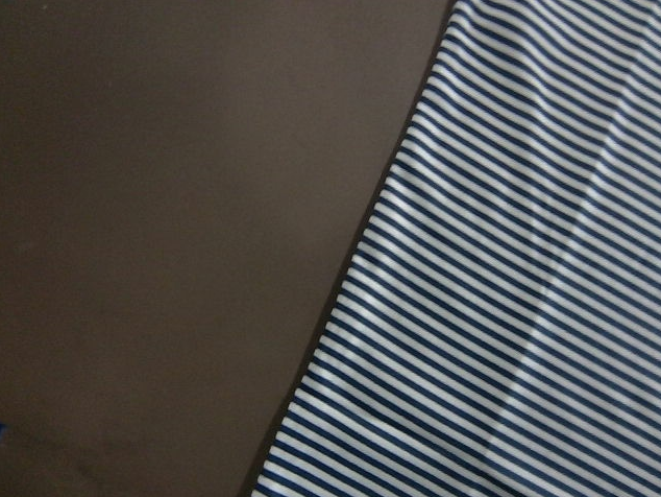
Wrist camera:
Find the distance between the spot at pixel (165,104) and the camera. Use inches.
8.4 inches

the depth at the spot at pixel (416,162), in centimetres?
21.3 centimetres

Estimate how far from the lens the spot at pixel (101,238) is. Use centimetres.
20.8 centimetres

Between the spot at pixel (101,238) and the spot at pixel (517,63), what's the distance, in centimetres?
20.0 centimetres

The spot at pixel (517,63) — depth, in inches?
8.7 inches

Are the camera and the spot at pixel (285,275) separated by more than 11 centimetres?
yes

